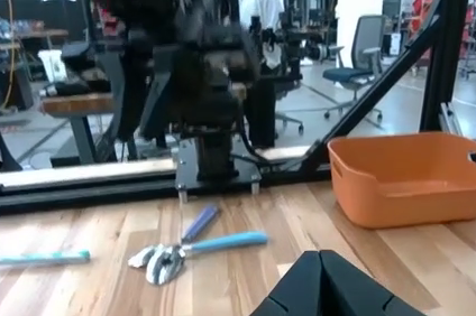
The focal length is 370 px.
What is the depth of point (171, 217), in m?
0.491
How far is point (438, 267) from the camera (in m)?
0.380
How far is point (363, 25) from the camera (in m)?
3.759
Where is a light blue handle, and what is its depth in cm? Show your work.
Location: (253, 237)
Edges: (190, 247), (266, 236)
Apparent span = sqrt((266 - 190)**2 + (247 - 236)**2) = 77 px
Physical span ~ 8.8 cm
Depth = focal length * physical span / apparent span = 370 * 8.8 / 77 = 42.3 cm
